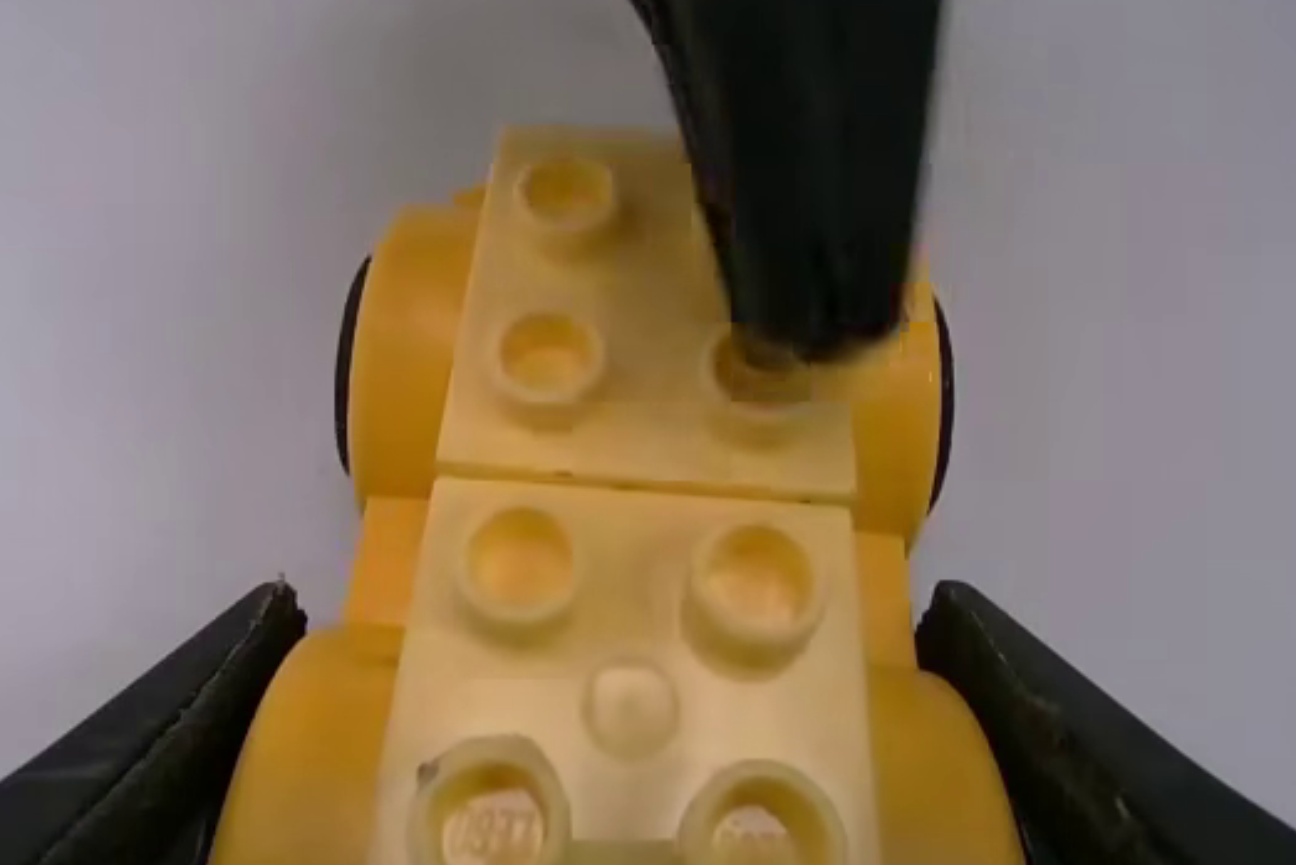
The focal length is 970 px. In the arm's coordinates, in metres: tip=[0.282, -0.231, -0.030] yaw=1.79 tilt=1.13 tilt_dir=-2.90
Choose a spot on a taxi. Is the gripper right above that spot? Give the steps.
Taxi: at (623, 556)
Spot straight below the gripper: (598, 643)
Gap right in the picture ≈ 0.003 m
Gap up in the picture ≈ -0.005 m, ignoring height (the point only appears above the landing spot because of the viewpoint)
Picture right, in the arm's axes = (cos(yaw), sin(yaw)) = (cos(1.79), sin(1.79)) = (-0.217, 0.976)
Picture up, in the arm's axes = (-sin(yaw), cos(yaw)) = (-0.976, -0.217)
Move = gap right · picture right + gap up · picture up = 0.003 · (-0.217, 0.976) + (-0.005) · (-0.976, -0.217) = (0.004, 0.004) m
Target = tip + move = (0.282, -0.231) + (0.004, 0.004) = (0.286, -0.227) m
Distance to move = √(0.004² + 0.004²) = 0.006 m
Lined up (within 0.02 m)? 0.006 < 0.02, so yes
